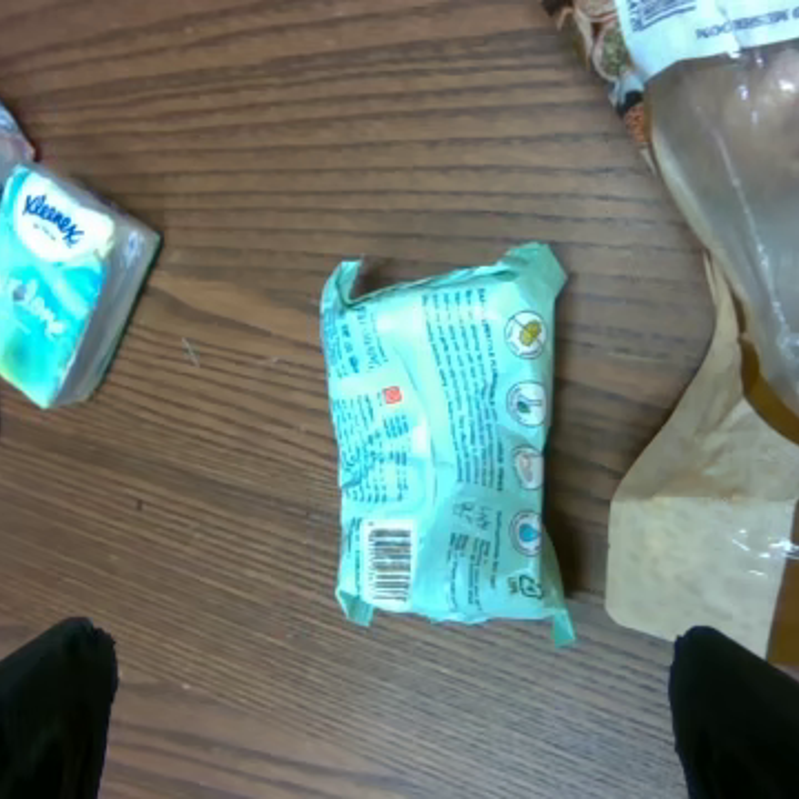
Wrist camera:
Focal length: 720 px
pointing at the small Kleenex pack at <69, 254>: required horizontal and vertical move
A) right by 11.8 cm / up by 1.3 cm
B) left by 11.8 cm / up by 1.3 cm
-> B
From the fingertips, how far forward (along the gripper axis) is the small Kleenex pack at <69, 254>?
A) 36.2 cm
B) 17.4 cm
-> B
Tell the distance of the fingers tips to the barcode label at <391, 540>.
A) 13.2 cm
B) 27.3 cm
C) 19.0 cm
D) 39.2 cm
-> A
Robot self-check: advance 7 cm in gripper direction; still short of the teal packet at <440, 362>?
A) Yes
B) No
-> A
Q: lateral offset of the teal packet at <440, 362> from the end effector's fingertips. Give it in cm.
-> Right by 0.9 cm.
